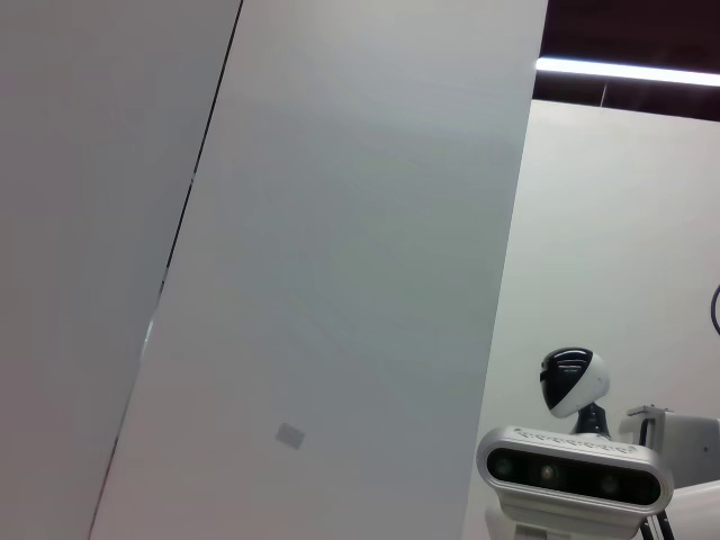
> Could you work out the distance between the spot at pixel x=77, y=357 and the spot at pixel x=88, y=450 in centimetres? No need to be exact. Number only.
12
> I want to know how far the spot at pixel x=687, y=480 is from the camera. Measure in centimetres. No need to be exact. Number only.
179
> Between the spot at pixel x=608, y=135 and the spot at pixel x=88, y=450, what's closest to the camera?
spot at pixel x=88, y=450
